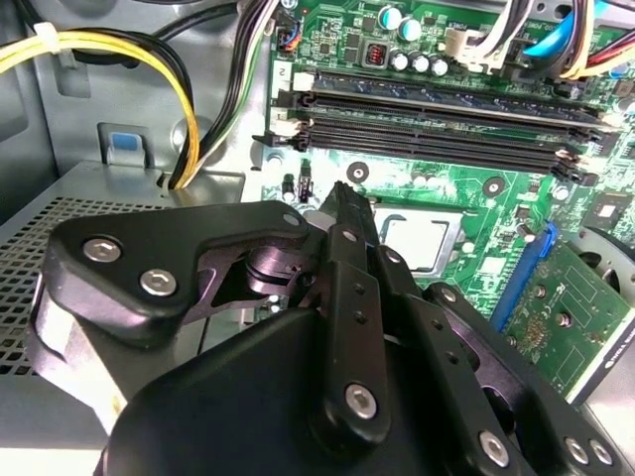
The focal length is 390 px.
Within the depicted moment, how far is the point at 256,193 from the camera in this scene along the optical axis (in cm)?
21.7

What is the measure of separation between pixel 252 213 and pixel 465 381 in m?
0.066

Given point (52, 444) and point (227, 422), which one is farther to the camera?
point (52, 444)

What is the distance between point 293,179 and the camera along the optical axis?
0.674ft

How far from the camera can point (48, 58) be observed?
0.587 feet

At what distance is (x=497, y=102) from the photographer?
17.4cm

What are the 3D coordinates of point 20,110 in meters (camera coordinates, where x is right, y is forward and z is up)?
(-0.134, 0.176, 0.056)

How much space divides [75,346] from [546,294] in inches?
8.94

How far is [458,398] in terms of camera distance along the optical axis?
74 mm

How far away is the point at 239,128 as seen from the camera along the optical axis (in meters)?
0.200

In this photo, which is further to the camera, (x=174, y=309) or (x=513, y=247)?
(x=513, y=247)

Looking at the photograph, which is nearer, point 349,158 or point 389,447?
point 389,447

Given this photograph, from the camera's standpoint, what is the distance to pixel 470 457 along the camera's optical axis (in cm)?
6.2

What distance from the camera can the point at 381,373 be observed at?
72 mm

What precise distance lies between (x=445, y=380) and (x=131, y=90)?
18.8cm

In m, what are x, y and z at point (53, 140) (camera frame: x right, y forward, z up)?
(-0.135, 0.199, 0.048)

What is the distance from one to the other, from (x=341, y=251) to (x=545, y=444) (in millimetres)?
65

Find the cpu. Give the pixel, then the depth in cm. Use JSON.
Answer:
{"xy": [422, 243], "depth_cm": 22.6}
